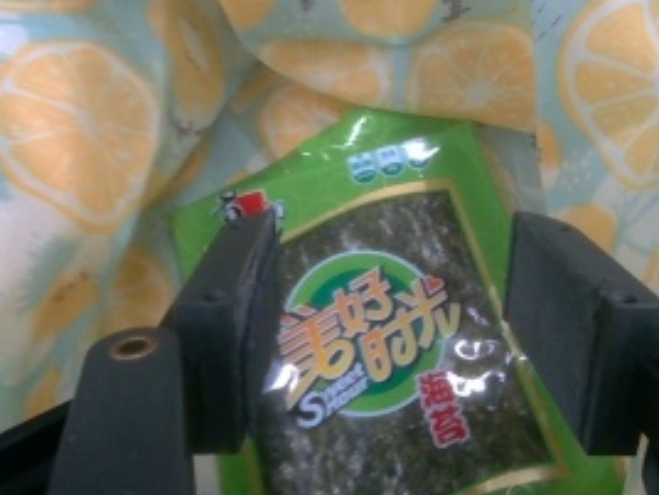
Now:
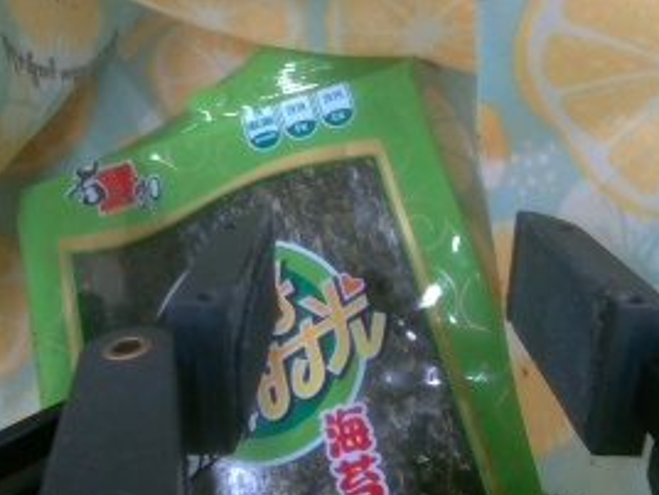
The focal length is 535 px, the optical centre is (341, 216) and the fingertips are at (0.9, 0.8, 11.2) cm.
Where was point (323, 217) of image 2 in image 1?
[410, 234]
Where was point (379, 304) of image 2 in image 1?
[455, 297]
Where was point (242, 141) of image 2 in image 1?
[347, 177]
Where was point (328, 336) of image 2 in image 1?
[417, 320]
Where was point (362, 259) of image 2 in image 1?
[441, 265]
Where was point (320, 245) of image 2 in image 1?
[409, 254]
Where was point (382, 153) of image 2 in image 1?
[453, 188]
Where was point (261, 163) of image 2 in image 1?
[362, 194]
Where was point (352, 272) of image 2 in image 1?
[434, 274]
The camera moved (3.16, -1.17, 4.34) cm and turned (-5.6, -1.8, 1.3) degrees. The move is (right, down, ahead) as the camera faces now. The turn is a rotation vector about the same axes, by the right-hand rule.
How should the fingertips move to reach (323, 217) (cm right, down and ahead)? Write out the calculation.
In image 1: (410, 234)
Lens distortion: small
Corrected for the turn = (410, 234) rotated by (5.6, 1.8, -1.3) degrees = (427, 180)
Shift in x = 427 - 323 = 104 px
Pixels from centre = 427 - 341 = 86 px
Depth = (focal length * move right - pixels from centre * move ahead) / shift = (535 * 3.16 - 86 * 4.34) / 104 = (1690.6 - 373.24) / 104 = 1317.36 / 104 = 12.7 cm
Right of the camera = (x - centre x) * depth / focal length = (323 - 341) * 12.7 / 535 = -0.4 cm
Down from the camera = (y - centre y) * depth / focal length = (217 - 216) * 12.7 / 535 = 0.0 cm
Offset = (right, down, depth) - fingertips = (-0.4, 0.0, 12.7) - (0.9, 0.8, 11.2) = (-1.3, -0.8, 1.5) cm
Between the fingers? no
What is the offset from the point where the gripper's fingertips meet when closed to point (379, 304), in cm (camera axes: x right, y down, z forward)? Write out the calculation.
In image 1: (455, 297)
Lens distortion: small
Corrected for the turn = (455, 297) rotated by (5.6, 1.8, -1.3) degrees = (473, 242)
Shift in x = 473 - 379 = 94 px
Pixels from centre = 473 - 341 = 132 px
Depth = (focal length * move right - pixels from centre * move ahead) / shift = (535 * 3.16 - 132 * 4.34) / 94 = (1690.6 - 572.88) / 94 = 1117.72 / 94 = 11.9 cm
Right of the camera = (x - centre x) * depth / focal length = (379 - 341) * 11.9 / 535 = 0.8 cm
Down from the camera = (y - centre y) * depth / focal length = (304 - 216) * 11.9 / 535 = 2.0 cm
Offset = (right, down, depth) - fingertips = (0.8, 2.0, 11.9) - (0.9, 0.8, 11.2) = (-0.1, 1.2, 0.7) cm
Between the fingers? maybe
